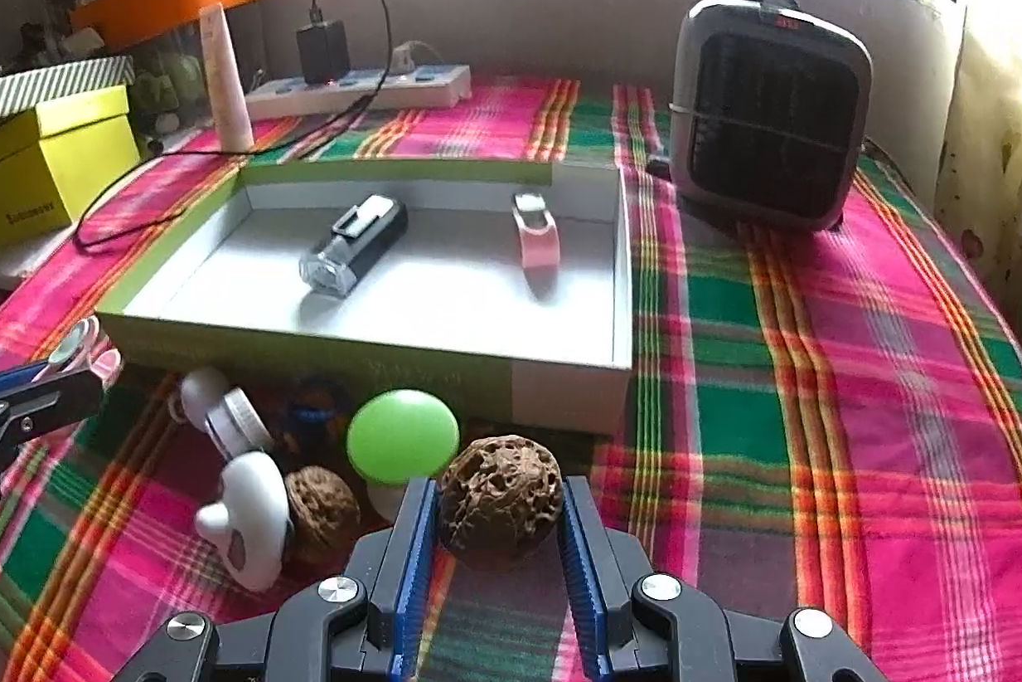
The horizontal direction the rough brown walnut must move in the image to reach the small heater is right.
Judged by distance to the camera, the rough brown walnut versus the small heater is closer.
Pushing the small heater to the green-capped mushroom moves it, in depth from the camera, closer
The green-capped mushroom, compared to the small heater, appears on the left side in the image.
